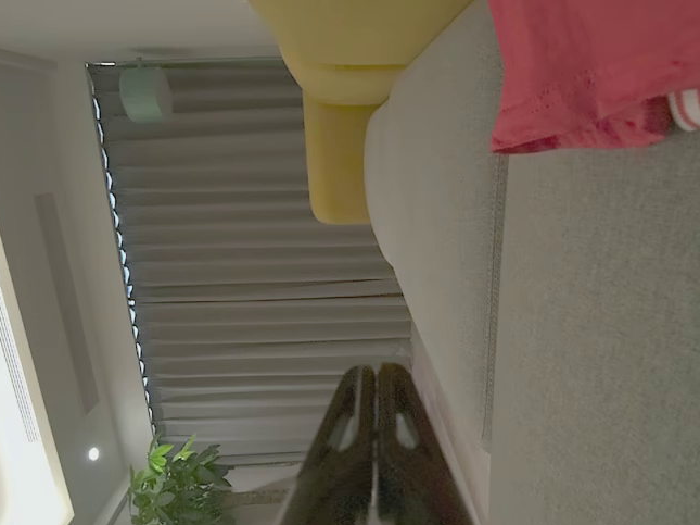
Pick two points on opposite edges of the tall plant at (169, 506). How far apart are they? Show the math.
True size: about 59.0 cm
Edges: (131, 512), (224, 499)
Size in the image = sqrt((224 - 131)^2 + (512 - 499)^2) = 94 px
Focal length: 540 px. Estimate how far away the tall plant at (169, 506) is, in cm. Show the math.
Depth = focal length * true size / size in the image = 540 * 59.0 / 94 = 338.9 cm
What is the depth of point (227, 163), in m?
3.517
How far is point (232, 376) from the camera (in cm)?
405.3
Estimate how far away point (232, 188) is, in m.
3.575
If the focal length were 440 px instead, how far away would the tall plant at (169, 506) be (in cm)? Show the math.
Depth = focal length * true size / size in the image = 440 * 59.0 / 94 = 276.2 cm
